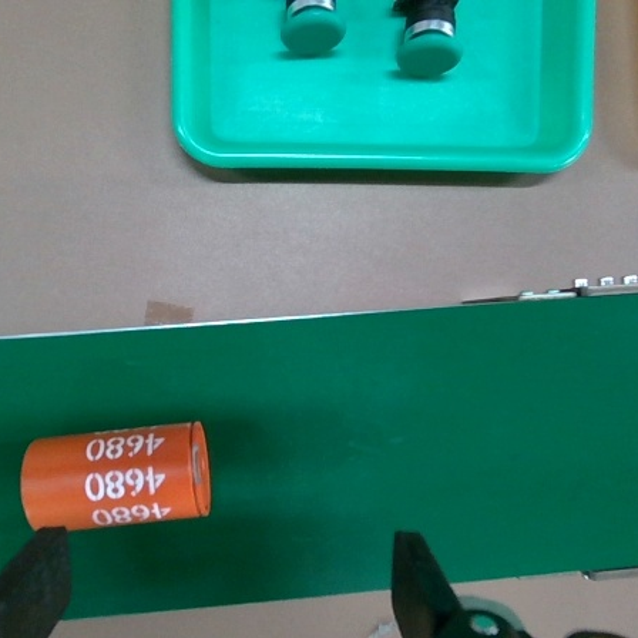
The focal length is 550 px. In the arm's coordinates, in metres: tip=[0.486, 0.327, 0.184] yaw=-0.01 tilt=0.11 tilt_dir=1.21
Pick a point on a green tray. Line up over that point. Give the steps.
Green tray: at (255, 106)
Going straight down, the gripper lands at: (241, 456)
Offset right in the image ≈ 0.010 m
Offset up in the image ≈ 0.205 m
Image right, in the arm's axes = (cos(yaw), sin(yaw)) = (cos(-0.01), sin(-0.01)) = (1.000, -0.010)
Image up, in the arm's axes = (-sin(yaw), cos(yaw)) = (0.010, 1.000)
Move = offset right × image right + offset up × image up = 0.010 × (1.000, -0.010) + 0.205 × (0.010, 1.000) = (0.012, 0.205) m
Goal = tip + move = (0.486, 0.327) + (0.012, 0.205) = (0.498, 0.532) m
Length of the move = √(0.012² + 0.205²) = 0.205 m
Lined up to begin with (within 0.02 m)? 0.205 ≥ 0.02, so no
